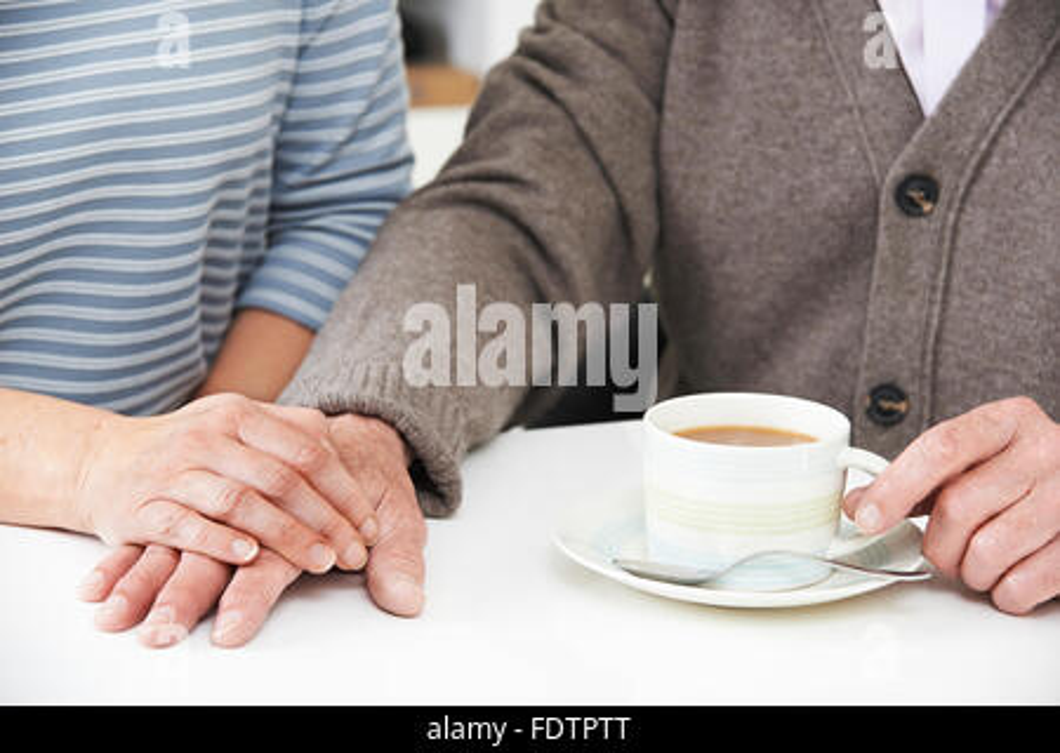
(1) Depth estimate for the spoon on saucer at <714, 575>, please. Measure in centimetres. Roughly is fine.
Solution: ~85 centimetres
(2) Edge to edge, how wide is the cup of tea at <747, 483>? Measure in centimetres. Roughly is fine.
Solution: ~8 centimetres
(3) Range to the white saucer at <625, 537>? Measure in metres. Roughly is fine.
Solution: ~0.91 metres
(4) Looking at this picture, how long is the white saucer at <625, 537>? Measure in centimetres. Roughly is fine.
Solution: ~16 centimetres
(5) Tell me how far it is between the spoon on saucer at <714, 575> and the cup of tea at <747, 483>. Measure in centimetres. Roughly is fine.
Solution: ~4 centimetres
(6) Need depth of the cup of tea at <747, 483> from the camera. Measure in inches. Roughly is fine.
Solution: ~33 inches
